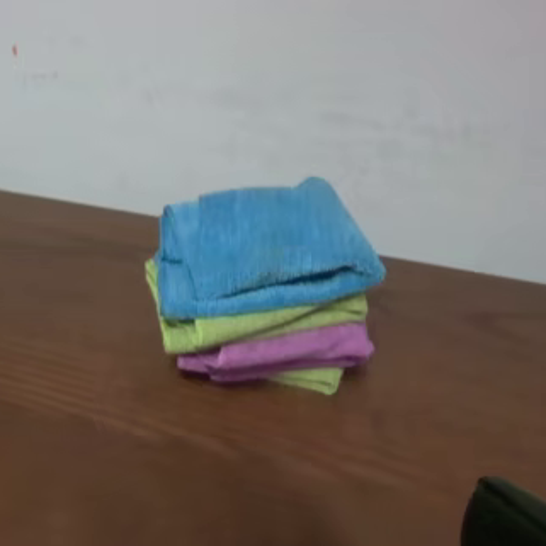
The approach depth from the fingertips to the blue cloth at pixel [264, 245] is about 32.5 centimetres.
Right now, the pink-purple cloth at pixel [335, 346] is 35.4 centimetres from the gripper tips.
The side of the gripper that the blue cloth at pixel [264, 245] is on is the right.
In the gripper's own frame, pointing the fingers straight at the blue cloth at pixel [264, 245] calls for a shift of 4.3 centimetres right and 7.0 centimetres down.
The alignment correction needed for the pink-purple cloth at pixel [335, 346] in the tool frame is 10.1 centimetres right and 14.6 centimetres down.
